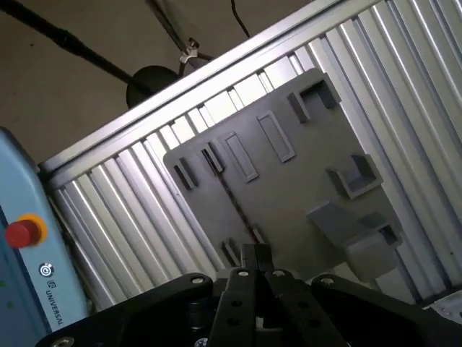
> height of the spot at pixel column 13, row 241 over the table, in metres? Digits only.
0.061
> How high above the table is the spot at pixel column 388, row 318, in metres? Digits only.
0.248
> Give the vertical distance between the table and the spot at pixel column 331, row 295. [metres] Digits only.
0.232
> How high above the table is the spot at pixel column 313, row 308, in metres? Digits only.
0.252
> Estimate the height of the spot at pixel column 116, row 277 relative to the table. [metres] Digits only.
0.000
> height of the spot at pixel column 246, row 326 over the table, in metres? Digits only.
0.262
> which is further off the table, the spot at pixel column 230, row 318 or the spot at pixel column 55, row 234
spot at pixel column 230, row 318
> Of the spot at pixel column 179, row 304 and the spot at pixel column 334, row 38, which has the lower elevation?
spot at pixel column 334, row 38
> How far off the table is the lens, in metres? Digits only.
0.339
